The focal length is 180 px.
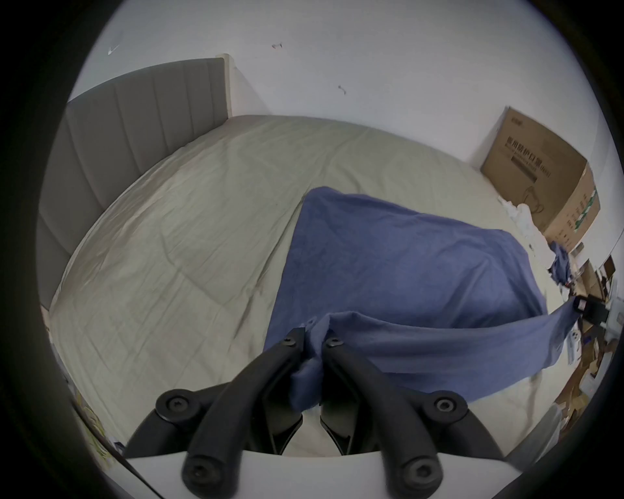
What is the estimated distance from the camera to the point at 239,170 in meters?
0.370

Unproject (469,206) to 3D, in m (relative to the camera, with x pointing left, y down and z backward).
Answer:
(-0.453, -0.127, -0.396)

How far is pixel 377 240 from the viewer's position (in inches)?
10.64

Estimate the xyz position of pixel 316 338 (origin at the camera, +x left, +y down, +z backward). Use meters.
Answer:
(-0.002, 0.050, -0.098)

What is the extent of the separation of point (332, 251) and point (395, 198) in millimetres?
205

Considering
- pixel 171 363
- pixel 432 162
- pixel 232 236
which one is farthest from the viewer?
pixel 432 162

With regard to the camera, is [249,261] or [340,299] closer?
[340,299]

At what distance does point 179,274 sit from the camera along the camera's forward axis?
20.6cm

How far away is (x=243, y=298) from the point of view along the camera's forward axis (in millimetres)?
199

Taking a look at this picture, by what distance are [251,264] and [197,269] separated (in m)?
0.076

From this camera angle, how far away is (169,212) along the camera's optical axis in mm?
275

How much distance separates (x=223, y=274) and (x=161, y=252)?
0.124m

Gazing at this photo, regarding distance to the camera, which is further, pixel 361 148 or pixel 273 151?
pixel 361 148

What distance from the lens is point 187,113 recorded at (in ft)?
1.519

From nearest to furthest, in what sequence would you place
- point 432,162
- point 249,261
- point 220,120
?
1. point 249,261
2. point 432,162
3. point 220,120

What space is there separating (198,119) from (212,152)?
1.073ft

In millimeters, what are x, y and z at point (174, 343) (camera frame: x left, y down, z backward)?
(157, 106, -152)

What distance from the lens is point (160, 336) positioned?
6.01 inches

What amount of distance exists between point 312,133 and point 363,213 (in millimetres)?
442

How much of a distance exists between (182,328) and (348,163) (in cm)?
47.0

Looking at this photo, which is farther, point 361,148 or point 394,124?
point 394,124

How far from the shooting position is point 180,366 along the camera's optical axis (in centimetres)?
13.8

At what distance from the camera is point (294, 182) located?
349 millimetres
